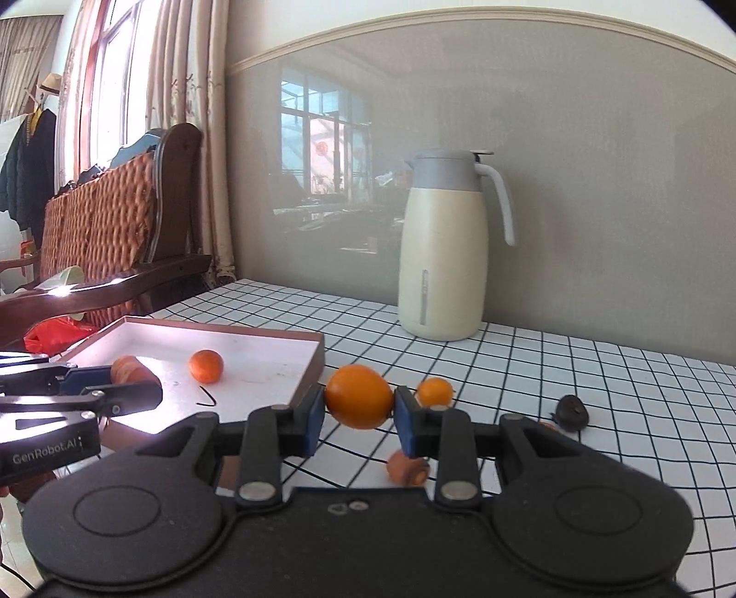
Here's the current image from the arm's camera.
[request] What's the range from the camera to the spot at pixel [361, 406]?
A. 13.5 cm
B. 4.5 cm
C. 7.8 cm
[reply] A
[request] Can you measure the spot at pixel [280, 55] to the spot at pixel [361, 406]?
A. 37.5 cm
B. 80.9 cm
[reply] B
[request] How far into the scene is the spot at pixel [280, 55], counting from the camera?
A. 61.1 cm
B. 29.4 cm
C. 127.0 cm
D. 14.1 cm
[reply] A
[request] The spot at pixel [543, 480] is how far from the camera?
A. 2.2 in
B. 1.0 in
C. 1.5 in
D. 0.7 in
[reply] A
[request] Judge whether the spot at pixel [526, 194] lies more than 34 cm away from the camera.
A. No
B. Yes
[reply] B
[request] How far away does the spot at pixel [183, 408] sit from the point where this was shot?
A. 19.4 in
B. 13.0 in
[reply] B
